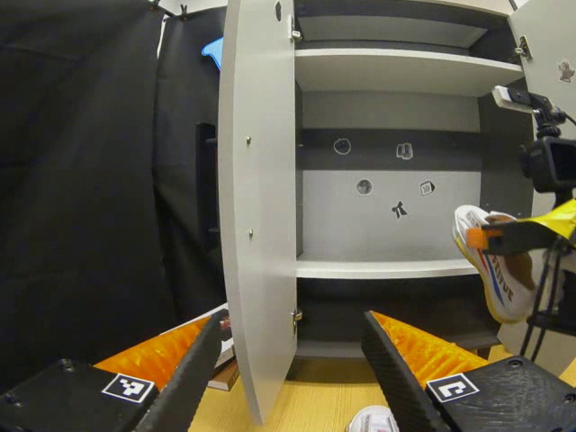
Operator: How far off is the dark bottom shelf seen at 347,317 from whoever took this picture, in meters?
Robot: 0.635
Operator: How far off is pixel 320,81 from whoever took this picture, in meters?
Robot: 0.566
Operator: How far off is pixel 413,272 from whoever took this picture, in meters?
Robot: 0.444
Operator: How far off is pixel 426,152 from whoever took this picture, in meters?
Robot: 0.634
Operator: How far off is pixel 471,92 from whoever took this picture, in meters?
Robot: 0.545
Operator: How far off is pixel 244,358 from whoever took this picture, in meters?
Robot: 0.264
